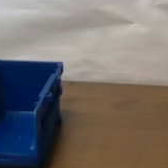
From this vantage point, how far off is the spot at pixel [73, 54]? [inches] 23.8 in
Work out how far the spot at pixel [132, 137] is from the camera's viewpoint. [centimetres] 45.5 cm
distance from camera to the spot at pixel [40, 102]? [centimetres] 37.2 cm
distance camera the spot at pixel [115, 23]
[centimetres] 57.5 cm
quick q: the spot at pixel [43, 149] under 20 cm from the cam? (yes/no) no
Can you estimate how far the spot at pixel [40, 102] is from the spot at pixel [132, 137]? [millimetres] 150 mm
